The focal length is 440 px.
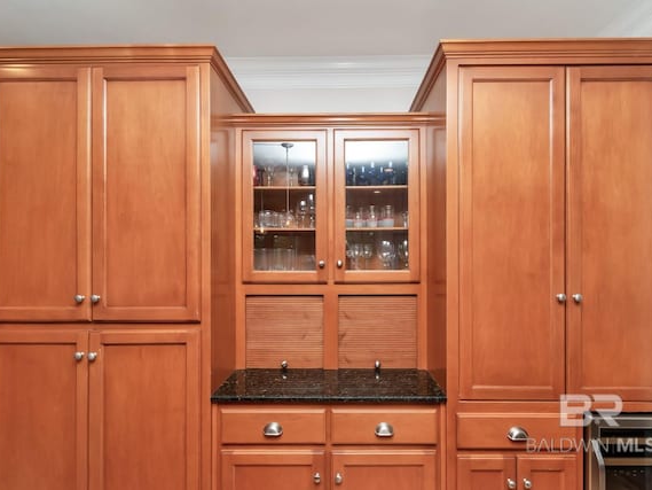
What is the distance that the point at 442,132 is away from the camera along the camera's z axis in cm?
190

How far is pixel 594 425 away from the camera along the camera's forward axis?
179 centimetres

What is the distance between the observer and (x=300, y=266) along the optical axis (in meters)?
2.35

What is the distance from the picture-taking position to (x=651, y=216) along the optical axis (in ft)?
5.87

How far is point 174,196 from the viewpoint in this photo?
1.89 meters

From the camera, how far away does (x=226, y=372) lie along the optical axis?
2.16 m

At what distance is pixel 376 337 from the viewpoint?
2.36m

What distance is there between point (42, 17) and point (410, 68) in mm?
2027

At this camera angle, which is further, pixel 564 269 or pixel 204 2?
pixel 204 2

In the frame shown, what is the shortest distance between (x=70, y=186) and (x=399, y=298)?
1.63m

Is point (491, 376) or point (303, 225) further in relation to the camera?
point (303, 225)

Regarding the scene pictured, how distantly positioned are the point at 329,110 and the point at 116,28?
49.4 inches

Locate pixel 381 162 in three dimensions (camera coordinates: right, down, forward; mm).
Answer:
(292, -437, 2333)

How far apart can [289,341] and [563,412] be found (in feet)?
4.33

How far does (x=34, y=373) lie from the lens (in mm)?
1912

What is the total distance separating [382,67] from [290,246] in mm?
1278

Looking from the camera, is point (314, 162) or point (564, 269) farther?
point (314, 162)

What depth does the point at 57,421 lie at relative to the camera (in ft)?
6.24

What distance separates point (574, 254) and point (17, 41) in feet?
10.2

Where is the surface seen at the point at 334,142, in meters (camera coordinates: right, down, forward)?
(0.04, -0.54, 2.32)

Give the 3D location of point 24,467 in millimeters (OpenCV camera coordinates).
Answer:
(-1273, 940, 1905)
